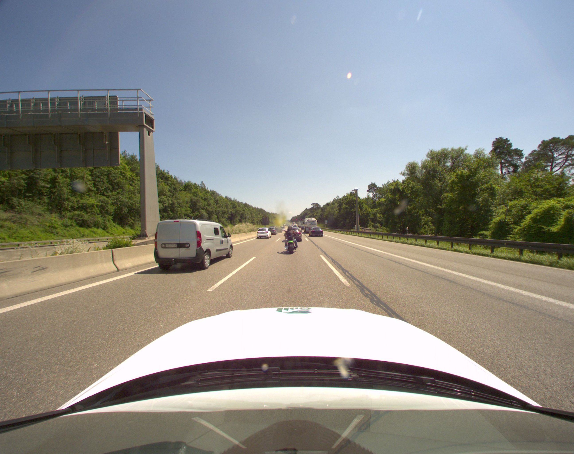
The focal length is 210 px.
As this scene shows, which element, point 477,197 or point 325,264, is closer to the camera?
point 325,264

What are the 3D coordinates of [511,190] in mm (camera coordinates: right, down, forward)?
(28936, -4619, 28195)

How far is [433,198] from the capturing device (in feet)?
110

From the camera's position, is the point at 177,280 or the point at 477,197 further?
the point at 477,197

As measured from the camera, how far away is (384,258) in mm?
9843

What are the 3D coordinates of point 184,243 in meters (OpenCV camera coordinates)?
(-3.59, 0.60, 7.26)

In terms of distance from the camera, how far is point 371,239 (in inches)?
908

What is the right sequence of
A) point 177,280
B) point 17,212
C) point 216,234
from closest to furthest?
point 177,280 → point 216,234 → point 17,212

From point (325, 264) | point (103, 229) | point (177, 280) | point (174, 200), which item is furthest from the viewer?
point (174, 200)

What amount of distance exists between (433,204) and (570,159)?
31376 mm

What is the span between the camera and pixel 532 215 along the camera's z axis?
1582 cm

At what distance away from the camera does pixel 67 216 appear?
107ft

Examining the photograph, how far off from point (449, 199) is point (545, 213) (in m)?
11.8

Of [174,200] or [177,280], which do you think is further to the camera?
[174,200]

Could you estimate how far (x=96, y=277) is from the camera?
6920 mm

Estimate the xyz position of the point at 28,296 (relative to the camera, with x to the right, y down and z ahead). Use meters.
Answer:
(-6.30, 1.67, 5.17)

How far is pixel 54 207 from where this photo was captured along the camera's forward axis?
3310 cm

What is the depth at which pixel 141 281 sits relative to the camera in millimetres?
6428

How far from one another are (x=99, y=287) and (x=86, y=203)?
4111cm

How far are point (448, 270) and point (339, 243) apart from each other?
11355 mm

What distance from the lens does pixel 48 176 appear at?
110ft

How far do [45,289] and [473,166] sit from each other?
33.0 m

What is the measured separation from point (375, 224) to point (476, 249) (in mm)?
57471
